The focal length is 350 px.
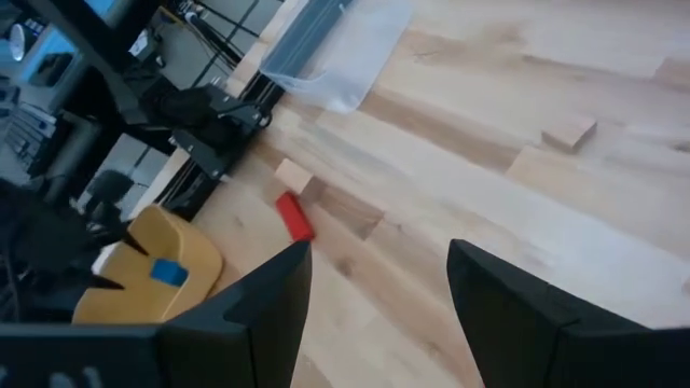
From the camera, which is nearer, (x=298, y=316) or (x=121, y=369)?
(x=121, y=369)

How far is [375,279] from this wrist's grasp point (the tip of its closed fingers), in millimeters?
263

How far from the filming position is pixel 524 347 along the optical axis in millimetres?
69

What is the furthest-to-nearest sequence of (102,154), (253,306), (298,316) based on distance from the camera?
1. (102,154)
2. (298,316)
3. (253,306)

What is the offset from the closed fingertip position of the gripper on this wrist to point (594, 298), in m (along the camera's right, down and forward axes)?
(0.176, 0.059, 0.155)

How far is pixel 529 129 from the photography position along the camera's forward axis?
0.339 meters

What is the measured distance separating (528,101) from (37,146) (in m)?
1.045

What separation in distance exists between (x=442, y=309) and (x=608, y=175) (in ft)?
0.593

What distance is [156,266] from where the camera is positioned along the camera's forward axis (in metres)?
0.515

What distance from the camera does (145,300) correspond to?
524 millimetres

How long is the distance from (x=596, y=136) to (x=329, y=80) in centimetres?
31.0

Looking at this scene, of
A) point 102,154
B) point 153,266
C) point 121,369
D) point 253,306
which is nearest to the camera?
point 121,369

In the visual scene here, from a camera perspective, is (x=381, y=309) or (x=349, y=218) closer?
(x=381, y=309)

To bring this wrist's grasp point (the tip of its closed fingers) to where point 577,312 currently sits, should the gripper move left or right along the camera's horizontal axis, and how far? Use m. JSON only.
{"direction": "right", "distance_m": 0.031}

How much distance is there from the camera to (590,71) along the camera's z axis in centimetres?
33.0

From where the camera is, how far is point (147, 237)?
19.95 inches

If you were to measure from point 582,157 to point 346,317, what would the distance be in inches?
10.55

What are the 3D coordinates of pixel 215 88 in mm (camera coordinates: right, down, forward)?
(-243, -196, 637)

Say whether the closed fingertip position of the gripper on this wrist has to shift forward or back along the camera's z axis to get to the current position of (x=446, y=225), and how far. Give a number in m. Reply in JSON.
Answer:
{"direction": "forward", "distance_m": 0.237}

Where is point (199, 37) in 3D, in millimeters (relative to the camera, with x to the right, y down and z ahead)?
(-563, -603, 1320)

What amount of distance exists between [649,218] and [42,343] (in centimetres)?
34.8

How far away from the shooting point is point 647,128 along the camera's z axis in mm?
288

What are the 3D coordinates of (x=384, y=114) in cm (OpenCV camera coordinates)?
(4.5, -10.3, 44.2)

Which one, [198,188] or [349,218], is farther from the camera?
[198,188]

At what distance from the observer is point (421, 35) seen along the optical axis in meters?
0.461

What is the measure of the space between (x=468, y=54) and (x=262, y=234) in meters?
0.342

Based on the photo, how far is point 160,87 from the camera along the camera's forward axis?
456 millimetres
